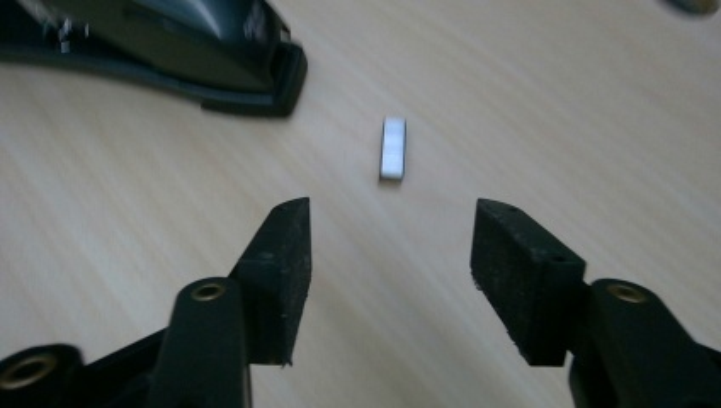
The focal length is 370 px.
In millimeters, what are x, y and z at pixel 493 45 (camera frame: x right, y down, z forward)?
(89, -106, 245)

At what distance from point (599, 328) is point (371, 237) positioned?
13.7 cm

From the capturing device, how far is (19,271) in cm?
17.8

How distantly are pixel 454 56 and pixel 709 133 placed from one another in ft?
0.542

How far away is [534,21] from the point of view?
254mm

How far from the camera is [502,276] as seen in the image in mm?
84

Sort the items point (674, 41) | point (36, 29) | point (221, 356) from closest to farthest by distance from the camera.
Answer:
point (221, 356)
point (36, 29)
point (674, 41)

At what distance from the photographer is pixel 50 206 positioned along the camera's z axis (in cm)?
19.0

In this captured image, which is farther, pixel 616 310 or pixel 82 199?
pixel 82 199

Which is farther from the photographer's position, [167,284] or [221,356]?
[167,284]

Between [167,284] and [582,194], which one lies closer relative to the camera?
[167,284]

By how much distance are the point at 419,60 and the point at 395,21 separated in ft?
0.115

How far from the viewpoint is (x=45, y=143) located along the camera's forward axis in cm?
20.2

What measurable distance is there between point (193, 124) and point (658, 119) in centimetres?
28.5

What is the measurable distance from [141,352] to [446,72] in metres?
0.223

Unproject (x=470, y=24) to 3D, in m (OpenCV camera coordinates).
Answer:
(0.075, -0.122, 0.250)

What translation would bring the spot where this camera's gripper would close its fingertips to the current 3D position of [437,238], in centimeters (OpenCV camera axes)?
(3.2, 1.2, 8.3)

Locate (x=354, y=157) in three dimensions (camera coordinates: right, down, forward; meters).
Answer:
(-0.003, -0.026, 0.210)

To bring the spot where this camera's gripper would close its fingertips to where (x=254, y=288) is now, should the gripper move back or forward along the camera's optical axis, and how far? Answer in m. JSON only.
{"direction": "back", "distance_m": 0.041}

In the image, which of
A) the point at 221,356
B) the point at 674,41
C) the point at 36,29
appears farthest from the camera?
the point at 674,41

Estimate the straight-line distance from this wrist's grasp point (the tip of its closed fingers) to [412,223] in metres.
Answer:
0.087

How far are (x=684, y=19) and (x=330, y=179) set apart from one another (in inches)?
11.03

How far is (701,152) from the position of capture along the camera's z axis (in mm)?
224

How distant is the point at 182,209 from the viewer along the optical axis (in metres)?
0.193

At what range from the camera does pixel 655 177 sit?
21.6 cm

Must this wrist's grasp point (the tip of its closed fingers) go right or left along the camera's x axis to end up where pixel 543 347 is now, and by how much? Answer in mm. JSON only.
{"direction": "right", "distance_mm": 28}

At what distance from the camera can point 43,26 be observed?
0.663ft
